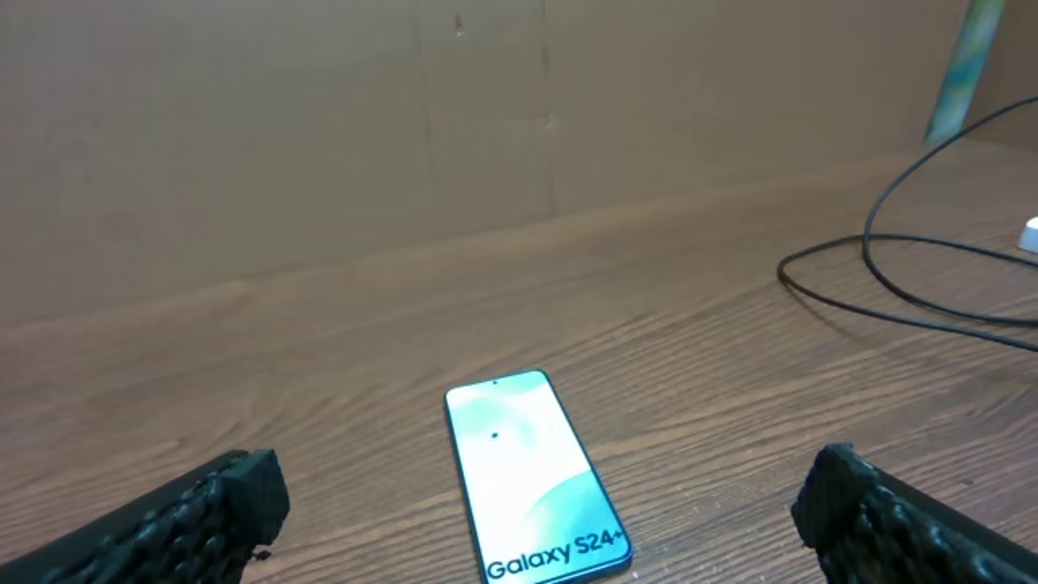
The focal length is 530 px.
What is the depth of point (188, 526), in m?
0.071
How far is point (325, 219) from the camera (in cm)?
58.2
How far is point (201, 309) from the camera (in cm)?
51.9
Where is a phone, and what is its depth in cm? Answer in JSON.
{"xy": [549, 534], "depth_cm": 26.9}
